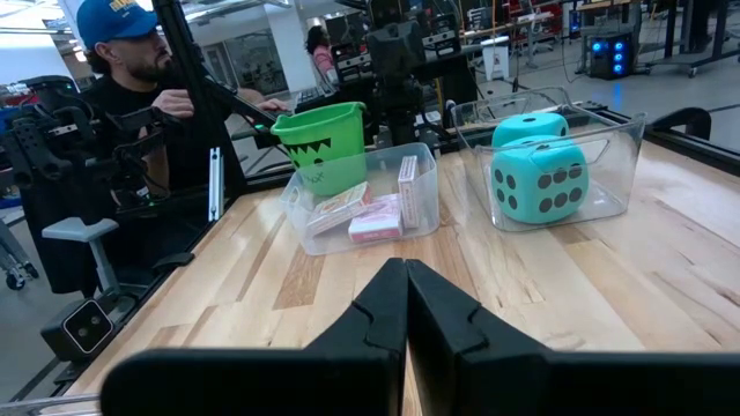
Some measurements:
Which lies at the greater depth: the spot at (569, 304) or the spot at (261, 38)? Of the two, the spot at (569, 304) and the spot at (261, 38), the farther is the spot at (261, 38).
What's the distance between the spot at (212, 45) and the spot at (167, 390)? Going straight from the spot at (212, 45) to the spot at (167, 390) covers 4.881m.
Could you estimate how far the spot at (212, 45) is from the camera? The spot at (212, 45) is at a depth of 4.193m.
Say the depth of the spot at (671, 39). The range from the camera to the spot at (671, 39) is 4.343m.
How much distance lies between the spot at (671, 39) and the spot at (569, 304), point to point? The spot at (569, 304) lies at a distance from the spot at (671, 39) of about 5.640m.
Give the 3D distance separating the spot at (481, 288) and the spot at (663, 314). distance from the spot at (481, 288) to the spot at (663, 314) is roughly 0.140m
